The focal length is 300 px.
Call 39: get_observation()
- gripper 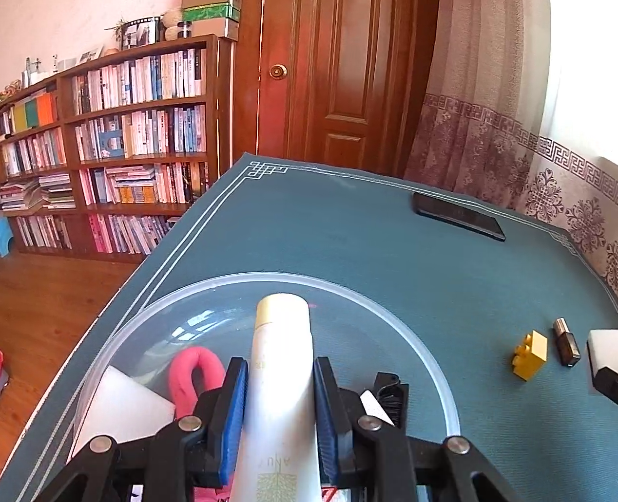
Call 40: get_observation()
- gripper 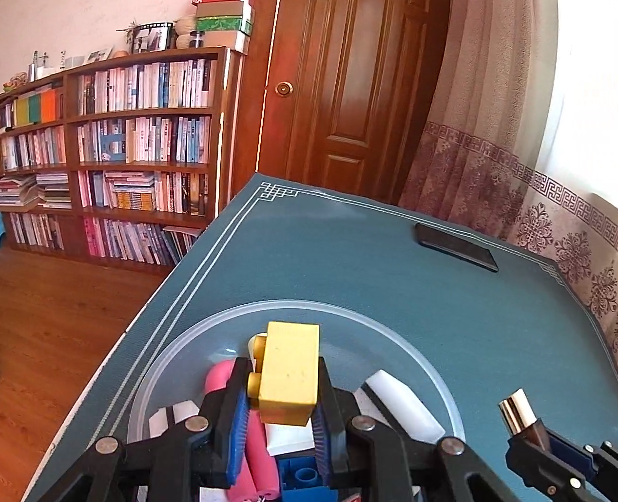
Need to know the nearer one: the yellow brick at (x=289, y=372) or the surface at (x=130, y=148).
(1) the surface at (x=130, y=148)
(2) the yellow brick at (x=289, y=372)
2
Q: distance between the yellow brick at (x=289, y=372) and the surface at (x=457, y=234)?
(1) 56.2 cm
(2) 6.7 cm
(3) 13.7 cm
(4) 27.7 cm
1
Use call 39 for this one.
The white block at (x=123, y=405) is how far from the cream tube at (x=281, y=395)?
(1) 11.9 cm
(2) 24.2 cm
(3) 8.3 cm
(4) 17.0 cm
3
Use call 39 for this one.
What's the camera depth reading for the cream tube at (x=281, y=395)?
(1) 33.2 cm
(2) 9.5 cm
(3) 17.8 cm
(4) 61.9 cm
2
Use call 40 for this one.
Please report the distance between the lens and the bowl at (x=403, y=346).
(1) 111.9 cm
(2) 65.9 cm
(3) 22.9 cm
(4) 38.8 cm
3
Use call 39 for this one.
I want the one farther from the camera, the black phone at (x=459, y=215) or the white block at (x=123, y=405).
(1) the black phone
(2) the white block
1
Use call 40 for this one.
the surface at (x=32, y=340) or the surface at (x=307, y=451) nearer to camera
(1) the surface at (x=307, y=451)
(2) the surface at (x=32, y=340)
1
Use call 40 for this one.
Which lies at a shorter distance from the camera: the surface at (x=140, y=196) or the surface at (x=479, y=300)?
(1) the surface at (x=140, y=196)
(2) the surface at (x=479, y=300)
2
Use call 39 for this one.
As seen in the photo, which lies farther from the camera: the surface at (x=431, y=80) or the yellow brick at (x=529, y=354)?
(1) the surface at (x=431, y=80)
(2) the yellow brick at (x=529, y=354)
1
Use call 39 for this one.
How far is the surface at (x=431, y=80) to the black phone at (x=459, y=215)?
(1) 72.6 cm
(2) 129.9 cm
1
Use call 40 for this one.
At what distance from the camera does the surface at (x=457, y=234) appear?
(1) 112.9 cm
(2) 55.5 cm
2
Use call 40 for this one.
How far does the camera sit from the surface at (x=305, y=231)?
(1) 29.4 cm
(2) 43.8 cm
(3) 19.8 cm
2
